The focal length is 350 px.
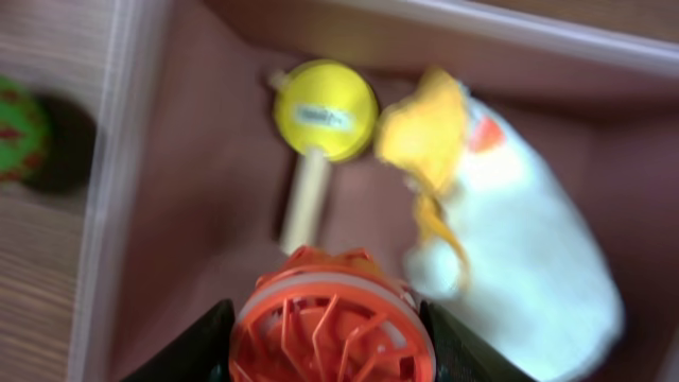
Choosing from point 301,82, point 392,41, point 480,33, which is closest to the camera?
point 480,33

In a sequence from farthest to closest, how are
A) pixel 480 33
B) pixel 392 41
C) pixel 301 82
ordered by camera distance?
pixel 301 82 → pixel 392 41 → pixel 480 33

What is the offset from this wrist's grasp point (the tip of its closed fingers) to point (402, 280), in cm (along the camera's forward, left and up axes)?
(10.0, -3.8, -1.6)

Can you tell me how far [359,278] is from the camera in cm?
7.9

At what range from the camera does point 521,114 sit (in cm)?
17.7

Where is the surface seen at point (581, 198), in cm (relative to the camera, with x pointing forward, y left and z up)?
(17.5, -12.6, -0.5)

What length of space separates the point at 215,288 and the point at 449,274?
139 mm

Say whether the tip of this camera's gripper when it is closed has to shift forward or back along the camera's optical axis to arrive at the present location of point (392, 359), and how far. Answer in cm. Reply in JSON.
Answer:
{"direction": "back", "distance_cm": 1.9}

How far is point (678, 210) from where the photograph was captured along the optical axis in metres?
0.118

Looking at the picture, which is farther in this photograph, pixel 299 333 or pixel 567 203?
pixel 567 203

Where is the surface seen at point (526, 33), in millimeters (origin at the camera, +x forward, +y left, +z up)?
(101, -56, 46)

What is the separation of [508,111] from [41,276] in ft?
0.968

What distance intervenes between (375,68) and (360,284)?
0.124 metres

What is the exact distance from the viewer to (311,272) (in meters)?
0.081

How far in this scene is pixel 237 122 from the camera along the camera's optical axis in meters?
0.193

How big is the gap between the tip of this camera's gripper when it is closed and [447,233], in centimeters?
6.6

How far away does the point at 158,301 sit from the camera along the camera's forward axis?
15.9 centimetres

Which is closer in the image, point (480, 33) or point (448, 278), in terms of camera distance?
point (480, 33)

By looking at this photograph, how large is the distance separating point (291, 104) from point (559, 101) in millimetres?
126

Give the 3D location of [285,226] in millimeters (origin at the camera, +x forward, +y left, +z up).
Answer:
(197, 29, -21)

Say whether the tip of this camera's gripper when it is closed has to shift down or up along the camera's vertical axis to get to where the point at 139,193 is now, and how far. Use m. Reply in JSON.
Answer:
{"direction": "up", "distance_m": 0.033}

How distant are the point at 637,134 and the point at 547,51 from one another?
0.080 meters

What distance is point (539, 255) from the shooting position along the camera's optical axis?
0.123 meters

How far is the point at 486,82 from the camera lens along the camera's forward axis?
14.8 cm

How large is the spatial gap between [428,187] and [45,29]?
9.29 inches

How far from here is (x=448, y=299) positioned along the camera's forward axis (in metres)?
0.130
